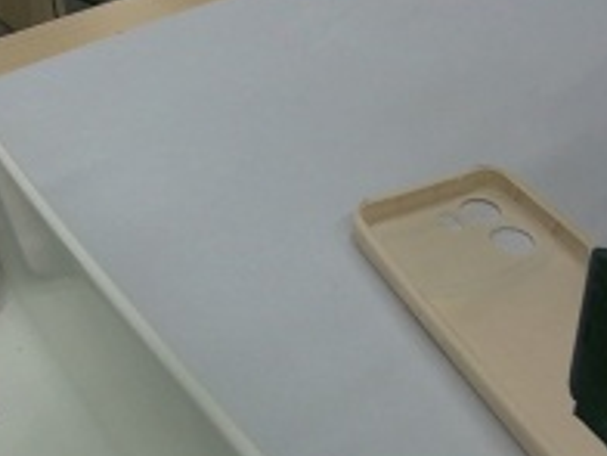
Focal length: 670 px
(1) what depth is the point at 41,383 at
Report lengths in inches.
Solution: 9.1 in
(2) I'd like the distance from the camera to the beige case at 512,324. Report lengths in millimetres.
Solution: 267 mm
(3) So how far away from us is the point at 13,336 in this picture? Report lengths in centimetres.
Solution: 24.4 cm
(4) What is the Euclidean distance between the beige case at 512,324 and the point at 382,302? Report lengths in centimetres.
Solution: 4.9 cm
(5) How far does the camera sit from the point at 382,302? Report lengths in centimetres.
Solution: 27.3 cm
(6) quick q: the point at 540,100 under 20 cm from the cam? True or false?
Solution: false
